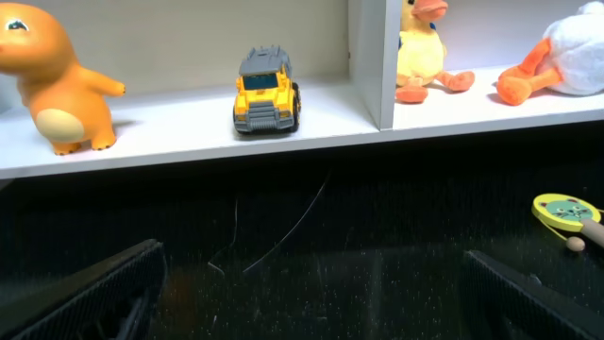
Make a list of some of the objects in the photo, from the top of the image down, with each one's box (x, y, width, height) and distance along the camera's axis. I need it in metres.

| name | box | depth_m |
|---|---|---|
| yellow duck plush toy | [396, 0, 79, 103] | 0.336 |
| white plush toy | [497, 1, 107, 104] | 0.291 |
| orange dinosaur figurine | [0, 3, 126, 152] | 0.281 |
| yellow toy truck | [233, 46, 68, 88] | 0.275 |
| yellow rattle drum | [532, 194, 72, 57] | 0.282 |

